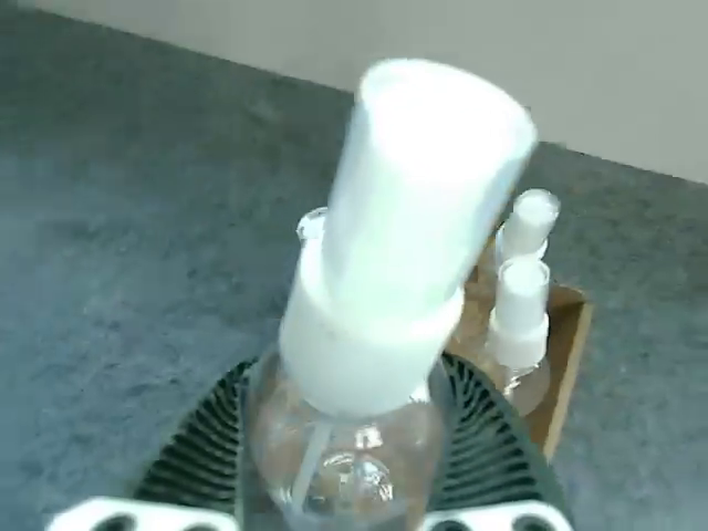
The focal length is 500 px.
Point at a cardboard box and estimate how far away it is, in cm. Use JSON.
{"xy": [569, 309], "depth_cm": 29.9}
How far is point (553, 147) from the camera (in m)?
0.401
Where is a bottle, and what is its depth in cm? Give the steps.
Pixel: (517, 336)
Endpoints: (487, 335), (547, 335)
Size in pixels = 547 - 487 = 60 px
Actual size ~ 2.2 cm
Depth = focal length * actual size / size in pixels = 500 * 2.2 / 60 = 18.3 cm
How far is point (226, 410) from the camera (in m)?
0.094
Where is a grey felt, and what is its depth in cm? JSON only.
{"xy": [163, 168], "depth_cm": 38.9}
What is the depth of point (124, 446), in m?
0.282
